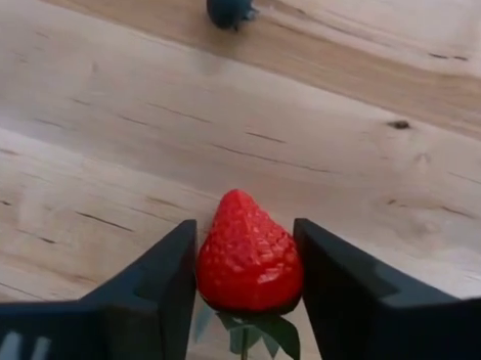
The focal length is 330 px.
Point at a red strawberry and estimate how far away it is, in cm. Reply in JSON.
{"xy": [249, 267], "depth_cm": 8.6}
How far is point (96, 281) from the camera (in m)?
0.12
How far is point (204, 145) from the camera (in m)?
0.11
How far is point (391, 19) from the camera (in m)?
0.11
